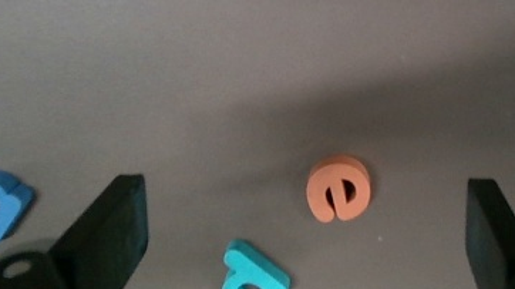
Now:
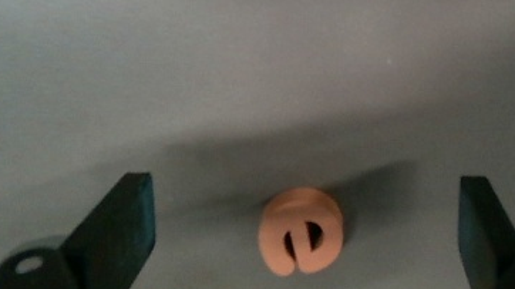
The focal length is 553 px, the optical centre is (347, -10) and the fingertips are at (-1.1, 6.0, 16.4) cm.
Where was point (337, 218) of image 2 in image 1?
[366, 178]
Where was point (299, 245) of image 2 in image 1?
[337, 198]
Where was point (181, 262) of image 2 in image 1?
[246, 211]
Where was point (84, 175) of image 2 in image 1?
[160, 146]
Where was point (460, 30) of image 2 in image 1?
[457, 32]
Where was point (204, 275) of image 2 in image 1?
[264, 222]
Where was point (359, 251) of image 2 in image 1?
[383, 204]
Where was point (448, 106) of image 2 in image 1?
[450, 91]
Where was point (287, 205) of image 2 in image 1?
[327, 166]
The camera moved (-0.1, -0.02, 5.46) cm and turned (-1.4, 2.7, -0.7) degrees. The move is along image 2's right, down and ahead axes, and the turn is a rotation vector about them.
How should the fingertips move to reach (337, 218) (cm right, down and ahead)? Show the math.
Same point in image 1: (366, 178)
Lens distortion: small
Corrected for the turn = (366, 178) rotated by (1.4, -2.7, 0.7) degrees = (338, 163)
Disparity in y = 163 − 218 = -55 px
Pixels from centre = 163 − (-10) = 173 px
Depth = (focal length × move down − pixels from centre × move ahead) ÷ disparity = (553 × (-0.02) − 173 × 5.46) ÷ (-55) = (-11.06 − 944.58) ÷ (-55) = -955.64 ÷ (-55) = 17.4 cm
Right of the camera = (x − centre x) × depth ÷ focal length = (337 − 347) × 17.4 ÷ 553 = -0.3 cm
Down from the camera = (y − centre y) × depth ÷ focal length = (218 − (-10)) × 17.4 ÷ 553 = 7.2 cm
From the fingertips = (right, down, depth) − fingertips = (-0.3, 7.2, 17.4) − (-1.1, 6.0, 16.4) = (0.8, 1.2, 1.0) cm
Would the fingertips close on that exact spot? maybe
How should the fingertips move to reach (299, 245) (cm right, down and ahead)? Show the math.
Same point in image 1: (337, 198)
Lens distortion: small
Corrected for the turn = (337, 198) rotated by (1.4, -2.7, 0.7) degrees = (309, 183)
Disparity in y = 183 − 245 = -62 px
Pixels from centre = 183 − (-10) = 193 px
Depth = (focal length × move down − pixels from centre × move ahead) ÷ disparity = (553 × (-0.02) − 193 × 5.46) ÷ (-62) = (-11.06 − 1053.78) ÷ (-62) = -1064.84 ÷ (-62) = 17.2 cm
Right of the camera = (x − centre x) × depth ÷ focal length = (299 − 347) × 17.2 ÷ 553 = -1.5 cm
Down from the camera = (y − centre y) × depth ÷ focal length = (245 − (-10)) × 17.2 ÷ 553 = 7.9 cm
From the fingertips = (right, down, depth) − fingertips = (-1.5, 7.9, 17.2) − (-1.1, 6.0, 16.4) = (-0.4, 1.9, 0.8) cm
Would the fingertips close on that exact spot? no
